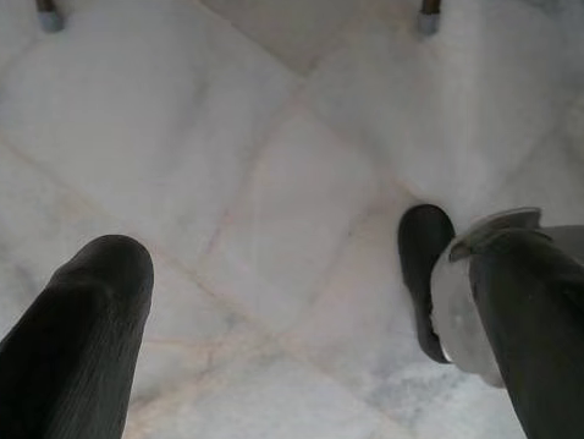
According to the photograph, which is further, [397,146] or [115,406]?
[397,146]

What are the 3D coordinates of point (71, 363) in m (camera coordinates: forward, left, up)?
(0.063, 0.029, -0.019)

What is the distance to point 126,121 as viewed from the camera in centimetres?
60.9

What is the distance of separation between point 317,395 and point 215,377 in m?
0.129

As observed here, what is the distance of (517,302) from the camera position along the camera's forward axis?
0.284 feet

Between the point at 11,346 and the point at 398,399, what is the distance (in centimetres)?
60.2

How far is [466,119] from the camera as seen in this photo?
59.3 cm

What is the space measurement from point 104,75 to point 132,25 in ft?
0.232

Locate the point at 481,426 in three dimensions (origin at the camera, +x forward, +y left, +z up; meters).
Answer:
(0.601, -0.232, -0.253)

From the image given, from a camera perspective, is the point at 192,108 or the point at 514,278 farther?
the point at 192,108

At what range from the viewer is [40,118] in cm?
61.1

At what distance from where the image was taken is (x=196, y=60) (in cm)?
60.7

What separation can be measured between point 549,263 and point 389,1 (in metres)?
0.581

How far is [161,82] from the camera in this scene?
60.8 centimetres

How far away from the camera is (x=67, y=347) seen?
0.064m

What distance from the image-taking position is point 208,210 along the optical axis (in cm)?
60.9

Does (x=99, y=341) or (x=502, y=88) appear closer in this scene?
(x=99, y=341)

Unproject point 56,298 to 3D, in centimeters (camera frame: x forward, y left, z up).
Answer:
(7.3, 3.5, -1.2)

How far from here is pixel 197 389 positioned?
61.5cm

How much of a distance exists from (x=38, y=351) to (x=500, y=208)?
60.1 cm

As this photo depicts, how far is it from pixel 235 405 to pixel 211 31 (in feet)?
1.526
